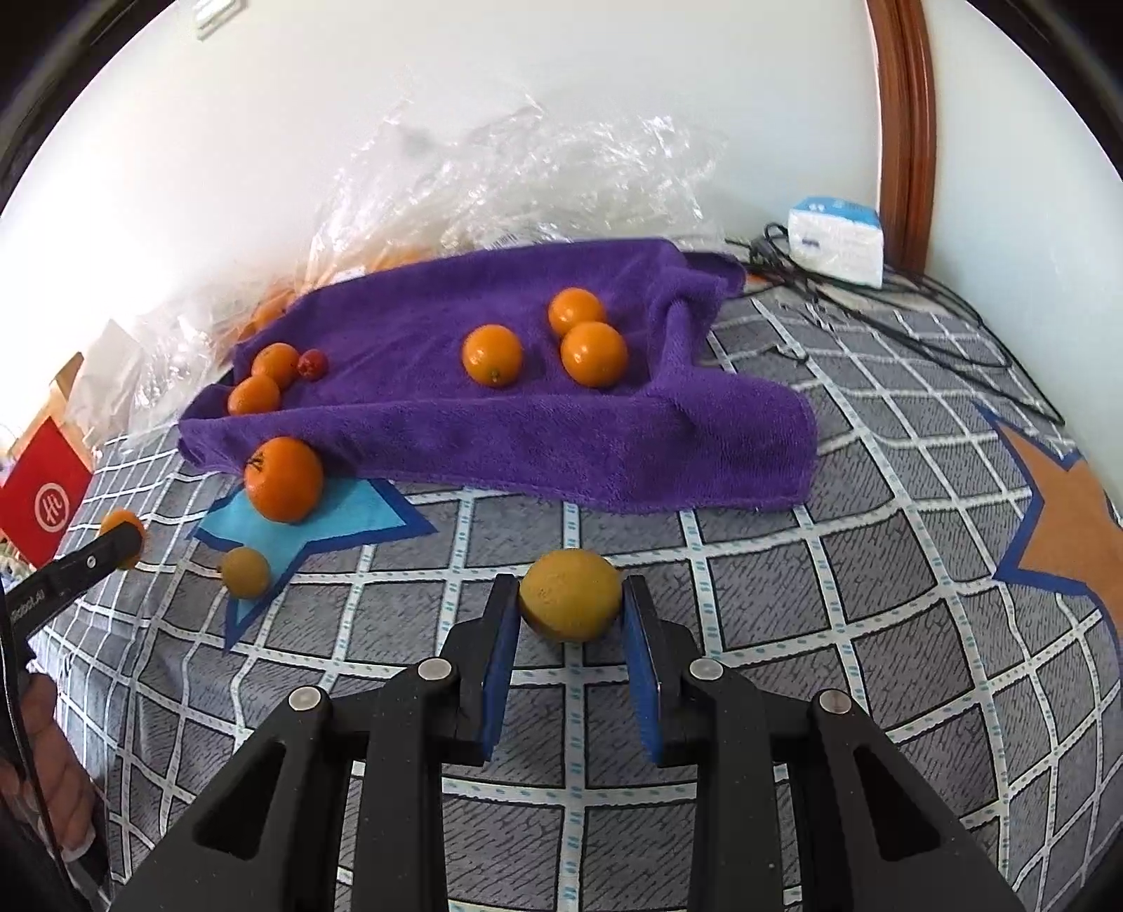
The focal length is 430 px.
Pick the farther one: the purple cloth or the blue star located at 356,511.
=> The blue star.
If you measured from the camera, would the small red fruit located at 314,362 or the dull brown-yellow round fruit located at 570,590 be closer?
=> The dull brown-yellow round fruit.
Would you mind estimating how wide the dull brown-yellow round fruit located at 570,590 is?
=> 0.026 m.
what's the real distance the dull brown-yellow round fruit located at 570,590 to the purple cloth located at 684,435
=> 0.069 m.
